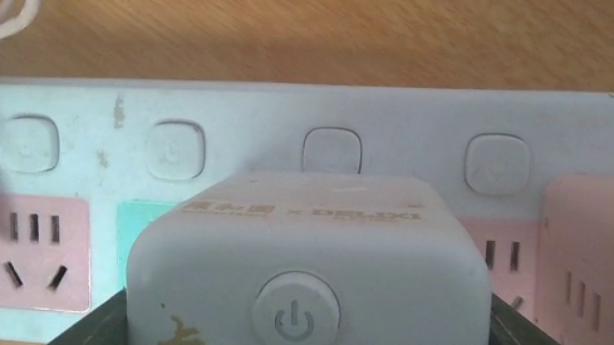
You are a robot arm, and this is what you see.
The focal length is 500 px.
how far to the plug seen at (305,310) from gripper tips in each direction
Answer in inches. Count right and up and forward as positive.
0.0, 0.8, -0.7

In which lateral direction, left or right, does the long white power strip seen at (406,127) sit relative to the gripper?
right

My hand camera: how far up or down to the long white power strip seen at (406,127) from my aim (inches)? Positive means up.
0.8

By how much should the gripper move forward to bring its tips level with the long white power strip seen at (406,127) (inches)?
1.7

